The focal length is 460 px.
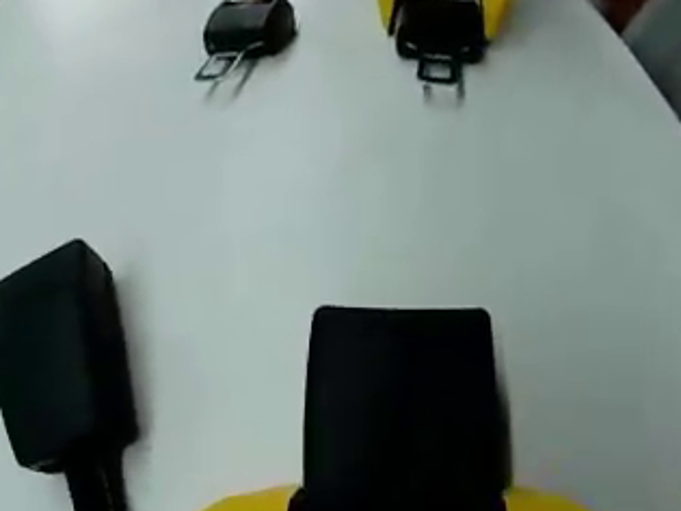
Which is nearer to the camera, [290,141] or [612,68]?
[290,141]

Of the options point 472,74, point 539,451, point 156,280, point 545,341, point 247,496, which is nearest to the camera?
point 247,496

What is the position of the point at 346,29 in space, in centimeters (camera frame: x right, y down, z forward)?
(0.1, -14.8, 27.4)

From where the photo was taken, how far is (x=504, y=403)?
0.13 metres

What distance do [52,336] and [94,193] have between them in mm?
102

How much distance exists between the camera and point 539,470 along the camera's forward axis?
11.8cm

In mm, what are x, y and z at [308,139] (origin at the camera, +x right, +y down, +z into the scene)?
(-16, -55, 212)

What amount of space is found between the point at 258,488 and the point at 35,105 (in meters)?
0.32

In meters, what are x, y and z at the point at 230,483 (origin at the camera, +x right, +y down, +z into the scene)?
(-0.036, 0.070, 0.127)

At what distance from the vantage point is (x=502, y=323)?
148 millimetres

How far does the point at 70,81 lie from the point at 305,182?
0.24 metres

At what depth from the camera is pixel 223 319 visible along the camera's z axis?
0.16 m

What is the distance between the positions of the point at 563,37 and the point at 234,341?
276 millimetres

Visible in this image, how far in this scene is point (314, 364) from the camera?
0.11 metres

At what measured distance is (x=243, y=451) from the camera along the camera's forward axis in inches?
5.24

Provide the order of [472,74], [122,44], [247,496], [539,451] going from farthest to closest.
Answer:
[122,44], [472,74], [539,451], [247,496]

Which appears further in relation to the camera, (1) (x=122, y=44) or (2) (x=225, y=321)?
(1) (x=122, y=44)

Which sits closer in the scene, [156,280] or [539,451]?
[539,451]

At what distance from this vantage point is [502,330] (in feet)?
0.48

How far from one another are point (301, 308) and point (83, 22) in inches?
16.48

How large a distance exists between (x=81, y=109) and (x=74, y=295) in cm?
18.6

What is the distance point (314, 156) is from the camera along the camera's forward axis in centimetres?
20.4

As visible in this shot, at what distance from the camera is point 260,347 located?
153 mm
